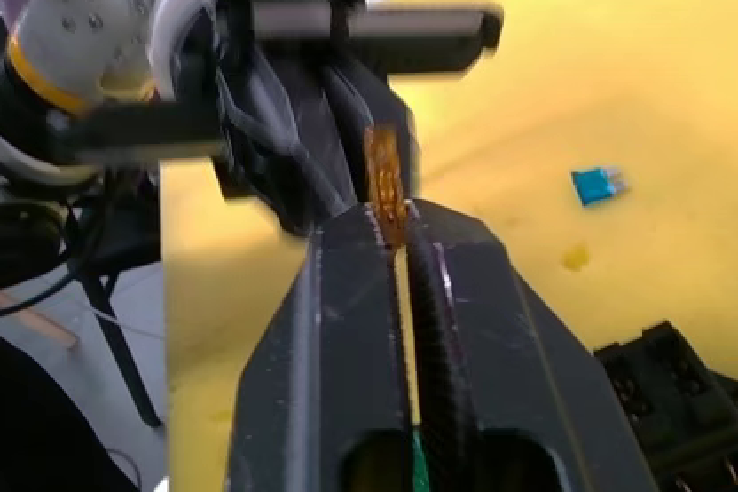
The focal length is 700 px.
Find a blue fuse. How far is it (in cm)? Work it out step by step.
Location: (595, 185)
Edge pixels: (576, 190), (624, 178)
Size in the image = sqrt((624 - 576)**2 + (190 - 178)**2) = 49 px
Actual size ~ 2.0 cm
Distance from the camera = focal length * actual size / size in the image = 700 * 2.0 / 49 = 28.6 cm
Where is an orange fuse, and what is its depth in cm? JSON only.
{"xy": [387, 185], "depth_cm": 9.9}
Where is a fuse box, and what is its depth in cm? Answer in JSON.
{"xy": [685, 428], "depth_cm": 17.8}
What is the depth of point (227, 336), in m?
0.328
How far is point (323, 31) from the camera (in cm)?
16.7
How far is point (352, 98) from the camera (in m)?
0.135
